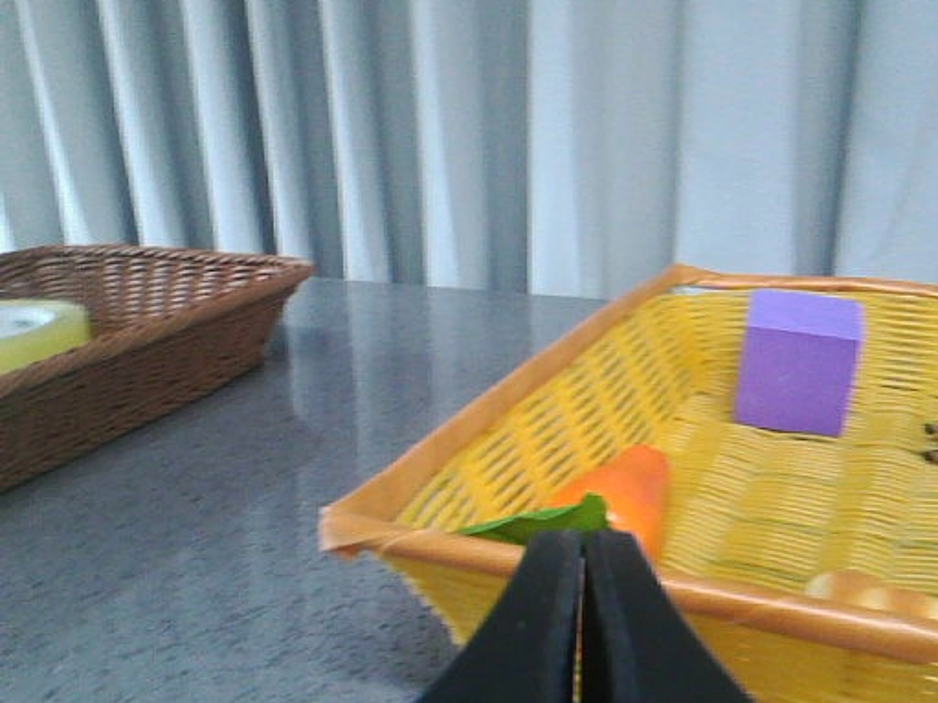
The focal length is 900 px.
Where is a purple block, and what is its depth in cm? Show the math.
Location: (801, 344)
Edges: (788, 430), (810, 294)
Apparent span = √((810 − 788)² + (430 − 294)²) = 138 px
Real span ≈ 7.8 cm
Distance from the camera = focal length × real span / apparent span = 900 × 7.8 / 138 = 50.9 cm
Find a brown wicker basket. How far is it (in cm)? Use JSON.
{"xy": [180, 316], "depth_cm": 51.2}
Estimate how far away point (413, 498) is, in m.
0.29
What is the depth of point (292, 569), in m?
0.38
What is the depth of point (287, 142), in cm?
87.0
